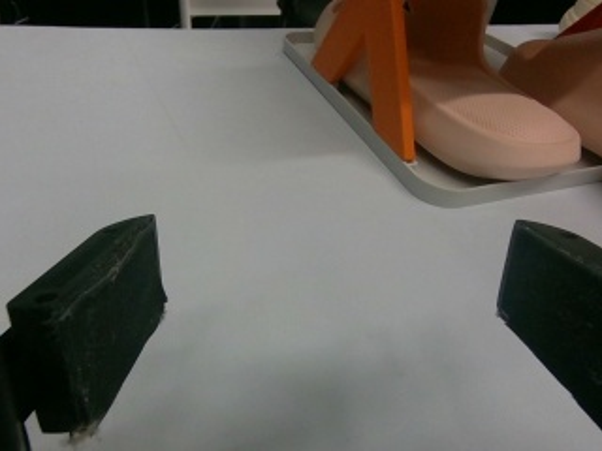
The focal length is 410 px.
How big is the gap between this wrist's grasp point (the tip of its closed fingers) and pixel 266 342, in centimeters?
5.5

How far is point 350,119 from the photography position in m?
0.280

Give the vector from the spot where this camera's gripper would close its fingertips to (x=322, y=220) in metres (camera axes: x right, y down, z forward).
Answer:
(0.003, -0.010, 0.091)

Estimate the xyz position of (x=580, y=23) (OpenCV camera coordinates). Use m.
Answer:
(0.238, -0.173, 0.350)

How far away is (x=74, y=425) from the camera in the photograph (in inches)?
2.58

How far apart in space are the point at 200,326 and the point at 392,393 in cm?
7.3

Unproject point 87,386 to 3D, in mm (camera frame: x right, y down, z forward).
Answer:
(-35, 27, 66)

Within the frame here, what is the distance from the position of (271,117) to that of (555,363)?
233 millimetres

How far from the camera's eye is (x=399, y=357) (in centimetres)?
15.1

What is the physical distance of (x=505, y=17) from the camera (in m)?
1.402

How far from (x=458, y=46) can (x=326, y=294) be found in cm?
22.9

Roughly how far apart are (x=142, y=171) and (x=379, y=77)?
14.5cm

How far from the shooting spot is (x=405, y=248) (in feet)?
0.640

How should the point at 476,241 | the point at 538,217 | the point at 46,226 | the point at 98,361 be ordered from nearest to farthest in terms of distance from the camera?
the point at 98,361 → the point at 46,226 → the point at 476,241 → the point at 538,217

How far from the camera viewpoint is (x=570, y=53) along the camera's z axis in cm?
26.5

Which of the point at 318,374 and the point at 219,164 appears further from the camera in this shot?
the point at 219,164

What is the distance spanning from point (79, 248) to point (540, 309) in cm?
9.6

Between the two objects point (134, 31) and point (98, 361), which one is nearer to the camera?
point (98, 361)

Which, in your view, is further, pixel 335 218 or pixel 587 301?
pixel 335 218

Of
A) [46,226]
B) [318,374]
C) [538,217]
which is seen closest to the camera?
[318,374]

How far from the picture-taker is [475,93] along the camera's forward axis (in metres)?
0.246

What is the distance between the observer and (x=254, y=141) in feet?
0.832

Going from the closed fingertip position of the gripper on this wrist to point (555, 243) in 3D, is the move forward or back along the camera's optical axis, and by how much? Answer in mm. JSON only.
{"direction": "back", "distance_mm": 30}

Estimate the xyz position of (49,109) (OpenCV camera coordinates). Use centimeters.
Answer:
(-16.2, -7.4, 25.8)

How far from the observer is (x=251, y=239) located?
0.190 metres

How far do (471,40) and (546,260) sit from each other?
0.261 m

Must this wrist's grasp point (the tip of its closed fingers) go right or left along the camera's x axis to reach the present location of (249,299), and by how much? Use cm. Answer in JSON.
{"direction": "left", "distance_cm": 2.8}
